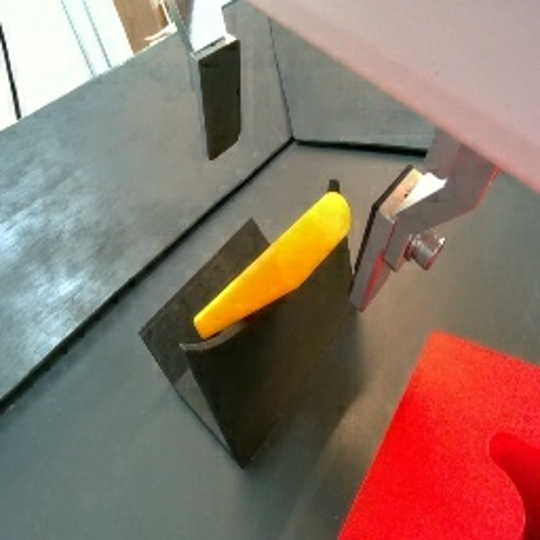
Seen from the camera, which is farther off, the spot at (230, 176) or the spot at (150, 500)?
the spot at (230, 176)
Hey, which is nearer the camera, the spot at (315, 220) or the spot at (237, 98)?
the spot at (315, 220)
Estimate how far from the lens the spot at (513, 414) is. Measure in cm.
about 11.3 centimeters
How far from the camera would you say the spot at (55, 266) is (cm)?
about 33.9 centimeters
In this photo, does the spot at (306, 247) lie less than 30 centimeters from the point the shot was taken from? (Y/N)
Y
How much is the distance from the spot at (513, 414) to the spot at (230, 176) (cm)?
about 36.6 centimeters
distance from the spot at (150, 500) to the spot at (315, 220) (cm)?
about 16.1 centimeters
